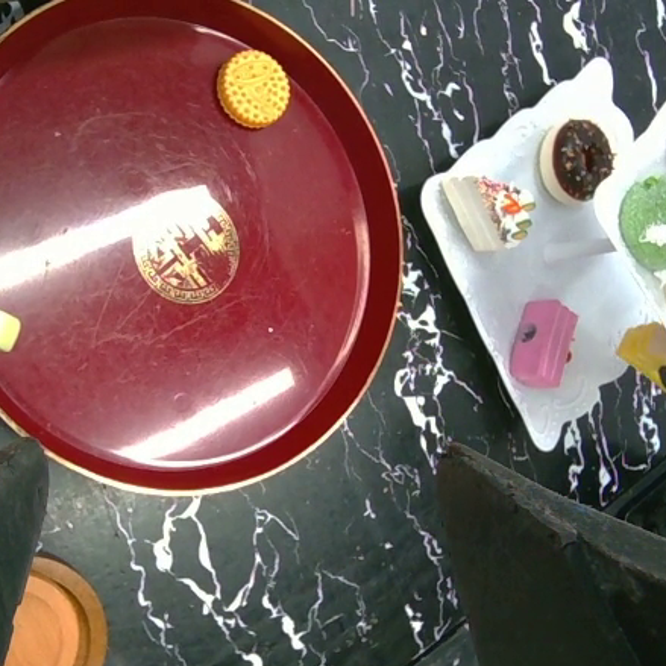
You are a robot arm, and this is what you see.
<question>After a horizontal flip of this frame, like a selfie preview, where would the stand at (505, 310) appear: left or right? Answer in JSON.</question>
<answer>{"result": "left"}</answer>
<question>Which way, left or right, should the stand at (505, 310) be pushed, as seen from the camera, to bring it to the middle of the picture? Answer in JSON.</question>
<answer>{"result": "left"}</answer>
